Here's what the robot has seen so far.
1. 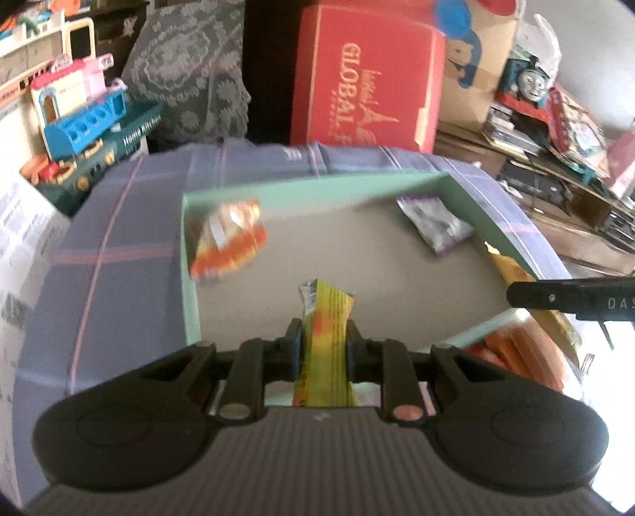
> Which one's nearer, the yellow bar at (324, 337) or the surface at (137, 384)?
surface at (137, 384)
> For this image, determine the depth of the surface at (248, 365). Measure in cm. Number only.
8.0
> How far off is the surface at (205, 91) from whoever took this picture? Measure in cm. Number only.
78.2
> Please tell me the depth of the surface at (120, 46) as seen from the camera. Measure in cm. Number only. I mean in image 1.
70.1
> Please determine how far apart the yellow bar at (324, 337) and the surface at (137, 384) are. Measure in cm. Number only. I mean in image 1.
8.2
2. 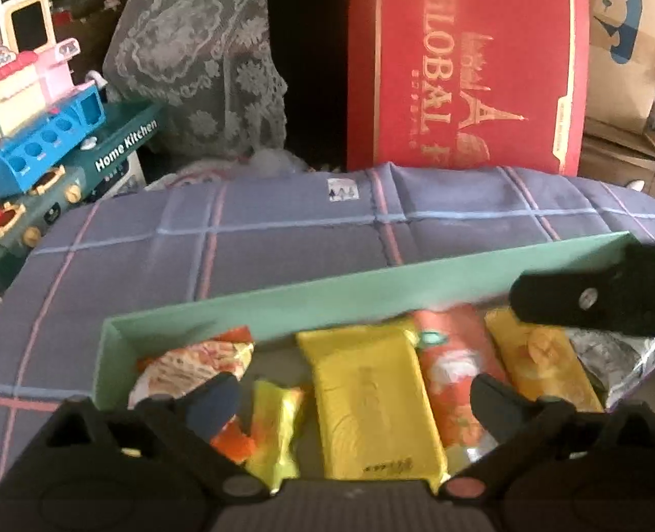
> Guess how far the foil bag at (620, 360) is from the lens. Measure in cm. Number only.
18.5
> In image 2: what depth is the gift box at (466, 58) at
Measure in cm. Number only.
41.0
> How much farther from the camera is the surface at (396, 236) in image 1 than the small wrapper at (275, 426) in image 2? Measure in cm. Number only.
20.2
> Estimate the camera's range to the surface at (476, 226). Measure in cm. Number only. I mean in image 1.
38.1
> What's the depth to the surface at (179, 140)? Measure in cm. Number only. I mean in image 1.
92.0
